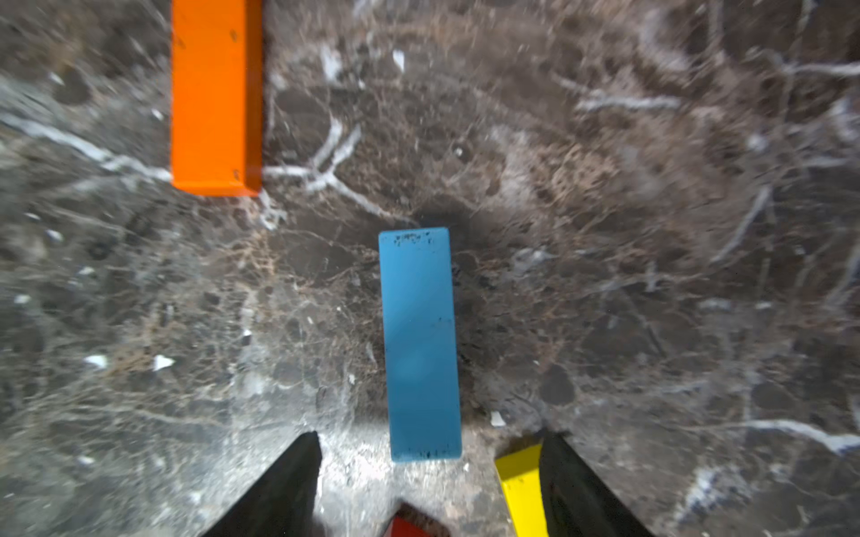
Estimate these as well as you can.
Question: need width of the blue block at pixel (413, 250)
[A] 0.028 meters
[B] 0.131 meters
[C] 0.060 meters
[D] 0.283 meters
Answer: [A] 0.028 meters

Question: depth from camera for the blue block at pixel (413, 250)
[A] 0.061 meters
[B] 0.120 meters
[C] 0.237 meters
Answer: [B] 0.120 meters

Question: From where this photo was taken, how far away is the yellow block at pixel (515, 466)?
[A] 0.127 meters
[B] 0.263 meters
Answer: [A] 0.127 meters

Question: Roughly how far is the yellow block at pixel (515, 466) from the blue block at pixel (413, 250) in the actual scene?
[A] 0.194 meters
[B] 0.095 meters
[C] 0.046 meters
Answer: [B] 0.095 meters

